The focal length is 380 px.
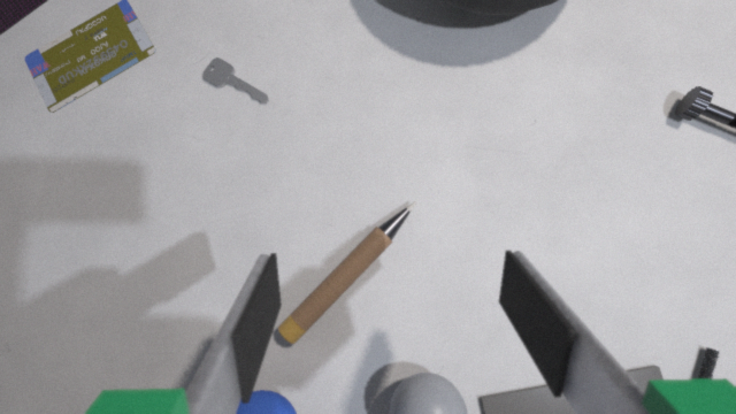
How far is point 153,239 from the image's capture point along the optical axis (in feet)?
0.800

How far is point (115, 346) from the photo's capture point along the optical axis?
0.232m

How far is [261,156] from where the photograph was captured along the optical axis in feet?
0.822

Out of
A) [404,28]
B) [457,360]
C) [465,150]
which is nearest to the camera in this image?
[457,360]

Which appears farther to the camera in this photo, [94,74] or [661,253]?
[94,74]

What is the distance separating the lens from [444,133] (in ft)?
0.806

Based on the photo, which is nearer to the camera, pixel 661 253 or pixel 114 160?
pixel 661 253

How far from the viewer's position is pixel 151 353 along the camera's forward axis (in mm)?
229

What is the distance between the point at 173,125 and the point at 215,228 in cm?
8.0

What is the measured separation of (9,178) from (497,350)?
338mm

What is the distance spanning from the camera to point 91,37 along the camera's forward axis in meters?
0.277

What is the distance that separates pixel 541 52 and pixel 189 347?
0.965 ft

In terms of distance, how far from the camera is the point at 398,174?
242mm

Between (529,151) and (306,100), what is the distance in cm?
15.0

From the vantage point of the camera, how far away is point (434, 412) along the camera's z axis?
0.583 feet

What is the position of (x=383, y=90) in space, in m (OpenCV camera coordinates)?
(0.010, -0.079, 0.255)

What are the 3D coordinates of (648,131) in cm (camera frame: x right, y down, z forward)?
(17.6, -4.7, 23.7)
